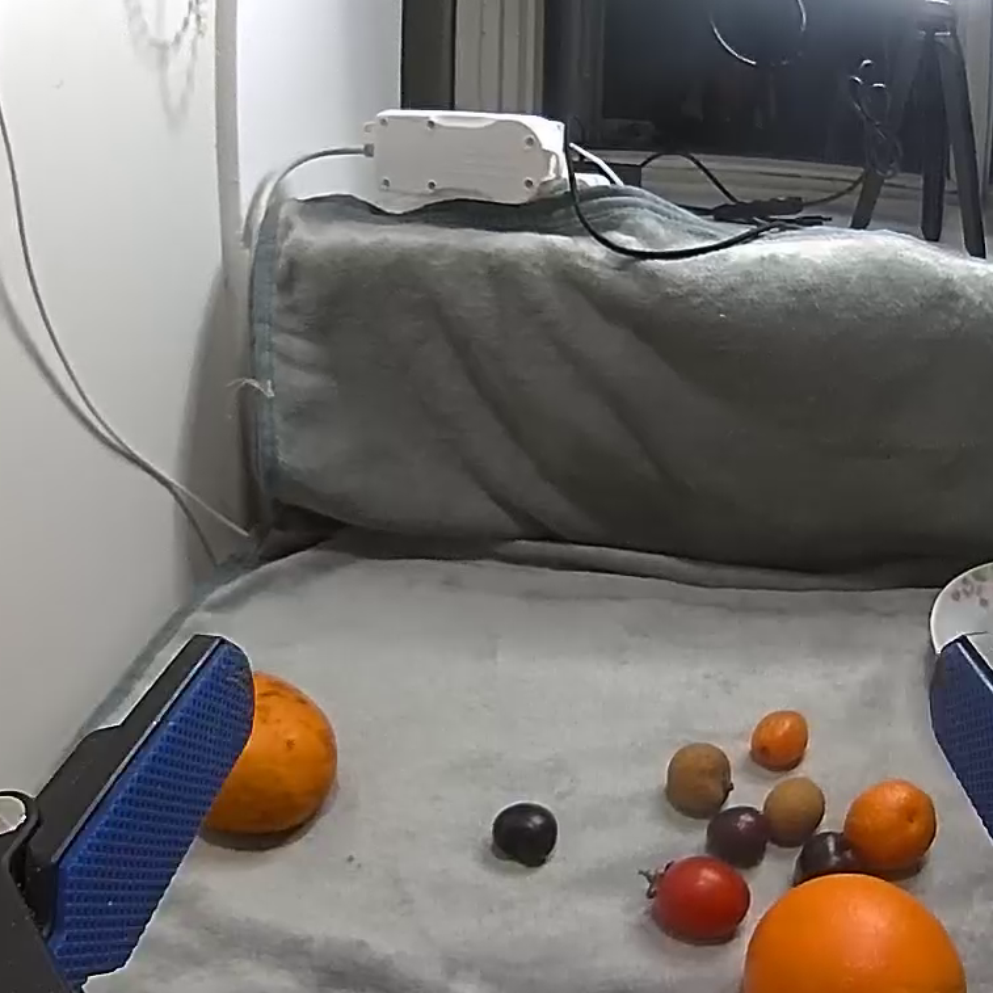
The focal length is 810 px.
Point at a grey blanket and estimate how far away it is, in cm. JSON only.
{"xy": [817, 402], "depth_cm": 42.4}
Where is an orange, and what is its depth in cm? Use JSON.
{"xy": [854, 981], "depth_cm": 17.4}
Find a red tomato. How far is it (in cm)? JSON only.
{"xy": [701, 899], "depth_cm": 23.9}
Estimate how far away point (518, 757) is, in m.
0.33
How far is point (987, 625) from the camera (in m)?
0.40
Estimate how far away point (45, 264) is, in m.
0.30
